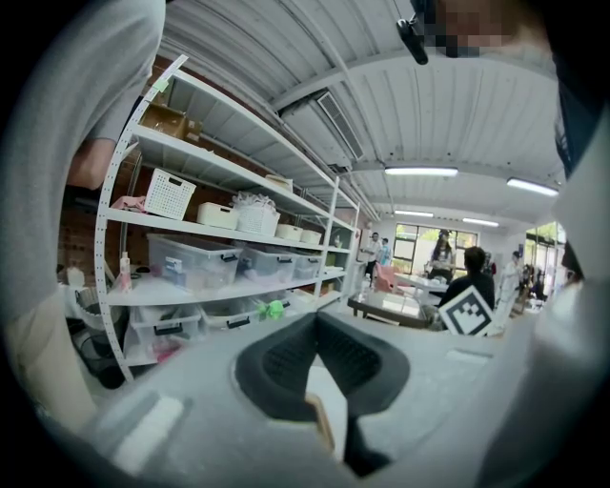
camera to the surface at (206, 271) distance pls 0.730 metres.
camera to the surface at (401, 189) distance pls 3.214 metres.
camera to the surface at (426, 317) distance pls 0.799 metres.
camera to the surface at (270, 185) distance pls 1.025 metres.
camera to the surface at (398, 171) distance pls 1.971 metres.
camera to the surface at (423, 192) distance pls 2.974 metres.
